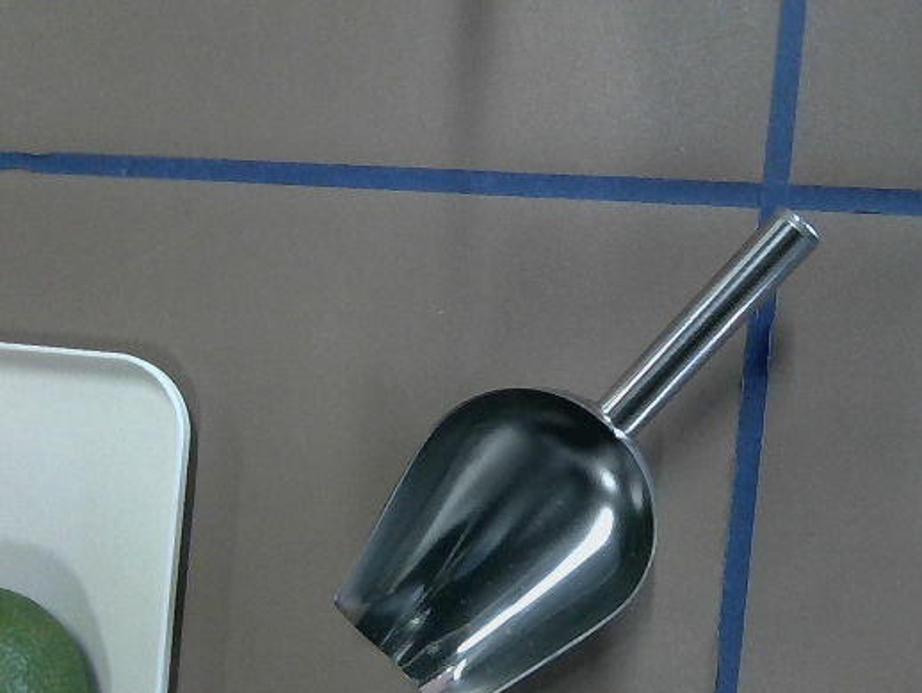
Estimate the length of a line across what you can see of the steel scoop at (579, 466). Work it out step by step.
Real size ≈ 23.4 cm
Edges: (390, 656), (814, 231)
Apparent size = sqrt((814 - 390)^2 + (656 - 231)^2) = 600 px
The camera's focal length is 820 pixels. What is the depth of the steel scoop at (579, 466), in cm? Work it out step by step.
Depth = focal length * real size / apparent size = 820 * 23.4 / 600 = 32.0 cm
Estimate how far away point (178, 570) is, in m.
0.37
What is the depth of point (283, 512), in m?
0.37
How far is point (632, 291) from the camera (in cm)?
33.8
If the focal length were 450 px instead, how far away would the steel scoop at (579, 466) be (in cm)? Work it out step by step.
Depth = focal length * real size / apparent size = 450 * 23.4 / 600 = 17.6 cm
